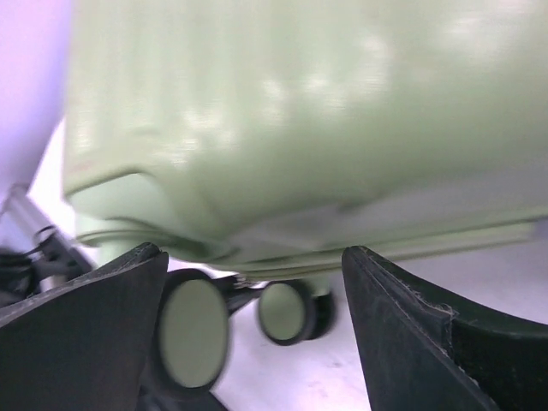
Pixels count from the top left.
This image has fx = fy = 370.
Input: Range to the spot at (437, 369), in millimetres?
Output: 74
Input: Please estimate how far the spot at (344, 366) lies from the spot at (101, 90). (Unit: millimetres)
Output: 283
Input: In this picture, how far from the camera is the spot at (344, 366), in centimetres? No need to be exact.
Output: 32
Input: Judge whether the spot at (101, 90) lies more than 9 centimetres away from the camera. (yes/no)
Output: yes
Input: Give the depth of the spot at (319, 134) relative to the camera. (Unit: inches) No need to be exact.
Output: 5
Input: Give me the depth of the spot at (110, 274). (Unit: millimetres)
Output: 101
